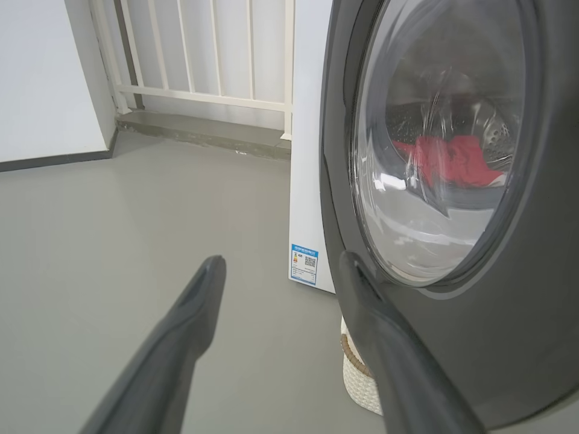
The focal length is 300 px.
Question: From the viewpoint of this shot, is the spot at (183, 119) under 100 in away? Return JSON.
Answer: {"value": true}

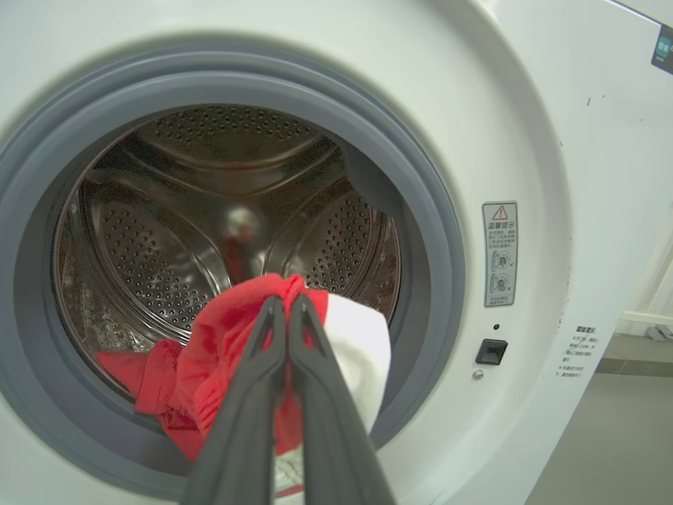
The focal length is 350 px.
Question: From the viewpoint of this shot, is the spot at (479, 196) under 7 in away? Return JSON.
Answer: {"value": false}

